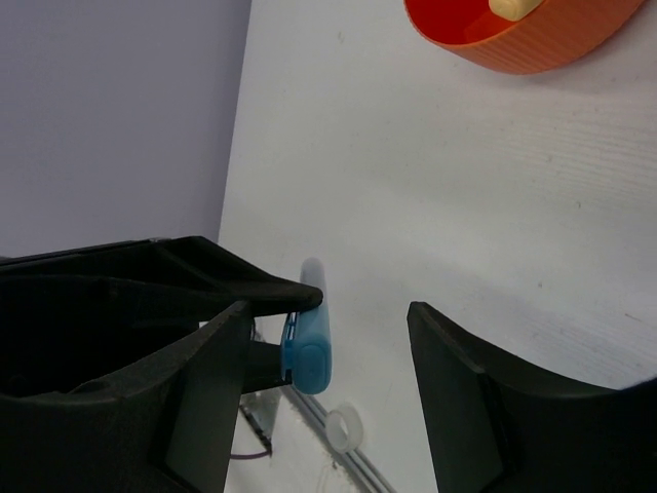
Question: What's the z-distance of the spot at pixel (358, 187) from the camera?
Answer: About 18.8in.

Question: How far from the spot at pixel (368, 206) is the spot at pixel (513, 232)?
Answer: The distance is about 7.0in.

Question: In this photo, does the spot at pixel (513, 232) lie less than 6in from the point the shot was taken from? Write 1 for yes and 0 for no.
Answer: 0

